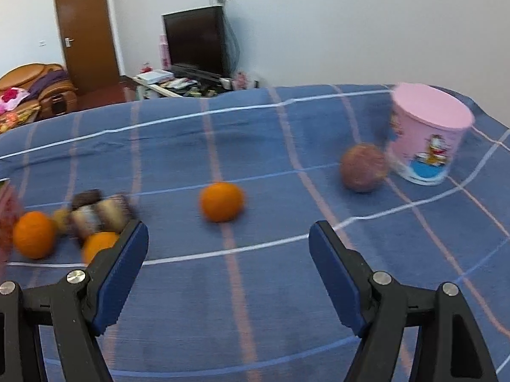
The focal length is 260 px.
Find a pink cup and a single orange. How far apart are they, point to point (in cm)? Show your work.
Pink cup: pixel (429, 133), depth: about 19.7 cm
Single orange: pixel (221, 202), depth: about 21.6 cm
Difference across the image: about 20.8 cm
Depth difference = 21.6 - 19.7 = 1.9 cm
Distance = sqrt(difference across the image^2 + depth difference^2) = sqrt(20.8^2 + 1.9^2) = 20.9 cm
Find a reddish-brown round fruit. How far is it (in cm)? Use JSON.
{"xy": [364, 168], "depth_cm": 21.6}
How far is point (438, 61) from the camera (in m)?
0.661
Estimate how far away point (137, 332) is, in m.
0.136
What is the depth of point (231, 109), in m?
0.309
